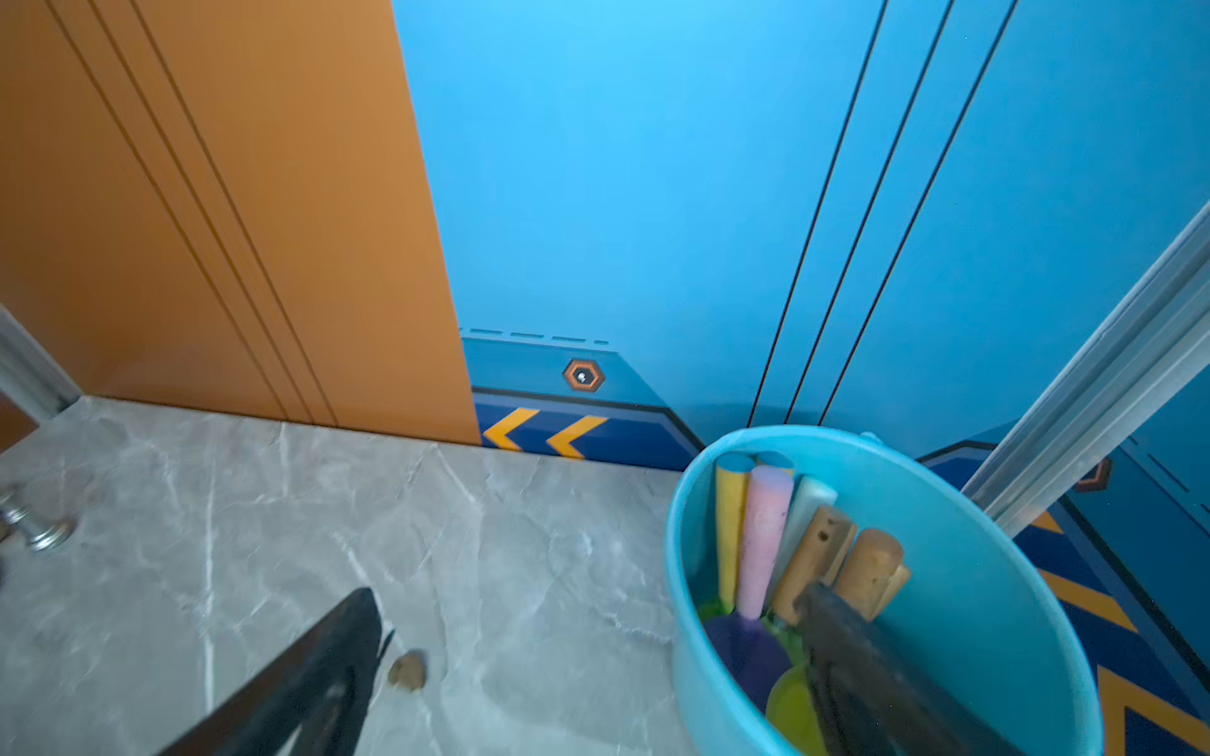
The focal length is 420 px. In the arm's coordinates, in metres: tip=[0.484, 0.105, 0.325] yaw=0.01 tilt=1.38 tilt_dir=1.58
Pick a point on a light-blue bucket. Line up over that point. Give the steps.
Light-blue bucket: pixel (981, 590)
Going straight down, the gripper lands: below the image
Gap right in the image ≈ 0.237 m
Gap up in the image ≈ 0.087 m
Image right, in the arm's axes = (cos(yaw), sin(yaw)) = (cos(0.01), sin(0.01)) = (1.000, 0.010)
Image up, in the arm's axes = (-sin(yaw), cos(yaw)) = (-0.010, 1.000)
Move = gap right · image right + gap up · image up = 0.237 · (1.000, 0.010) + 0.087 · (-0.010, 1.000) = (0.236, 0.089) m
New position = tip + move = (0.484, 0.105) + (0.236, 0.089) = (0.720, 0.194) m
Length of the move = √(0.236² + 0.089²) = 0.252 m
Lined up already (within 0.02 m)? 0.252 ≥ 0.02, so no
